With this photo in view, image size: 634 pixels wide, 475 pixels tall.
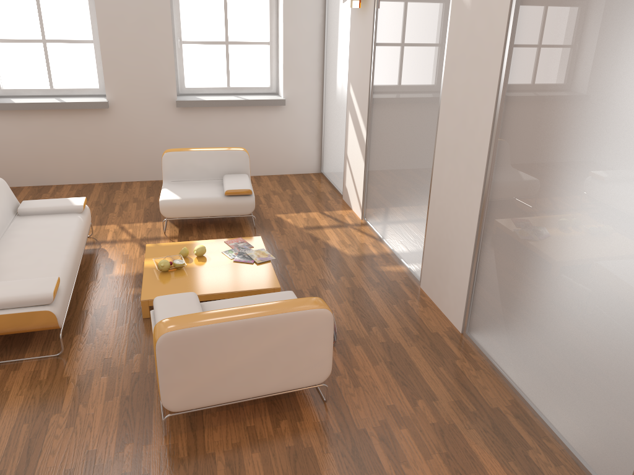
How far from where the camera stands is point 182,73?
6.86m

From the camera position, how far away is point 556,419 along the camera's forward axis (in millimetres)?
2908

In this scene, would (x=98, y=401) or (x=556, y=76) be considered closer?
(x=556, y=76)

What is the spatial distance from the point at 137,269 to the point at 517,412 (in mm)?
3137

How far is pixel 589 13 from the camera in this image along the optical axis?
247cm

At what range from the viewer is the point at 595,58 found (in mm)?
2456

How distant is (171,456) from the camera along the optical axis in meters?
2.74

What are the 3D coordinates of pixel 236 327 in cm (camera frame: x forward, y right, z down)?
(271, -40, 44)

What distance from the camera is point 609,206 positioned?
2.44 metres

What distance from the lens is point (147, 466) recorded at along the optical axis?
8.78 ft

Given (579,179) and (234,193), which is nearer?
(579,179)

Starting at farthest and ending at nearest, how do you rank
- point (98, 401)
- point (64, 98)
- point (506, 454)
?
point (64, 98)
point (98, 401)
point (506, 454)

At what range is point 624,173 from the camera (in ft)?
7.69

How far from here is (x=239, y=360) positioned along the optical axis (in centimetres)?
278

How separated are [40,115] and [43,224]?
2.42 m

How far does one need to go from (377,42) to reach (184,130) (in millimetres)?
2850

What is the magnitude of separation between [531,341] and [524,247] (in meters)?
0.53

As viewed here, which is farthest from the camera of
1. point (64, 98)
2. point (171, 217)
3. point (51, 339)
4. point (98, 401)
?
point (64, 98)

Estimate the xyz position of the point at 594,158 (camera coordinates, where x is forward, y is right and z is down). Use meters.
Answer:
(2.51, 1.27, -0.36)

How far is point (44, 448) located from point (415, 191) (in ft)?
10.2

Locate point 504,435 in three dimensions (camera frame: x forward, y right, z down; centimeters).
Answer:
(293, 100, 106)

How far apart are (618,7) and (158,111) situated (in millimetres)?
5412

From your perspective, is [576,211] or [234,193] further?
[234,193]
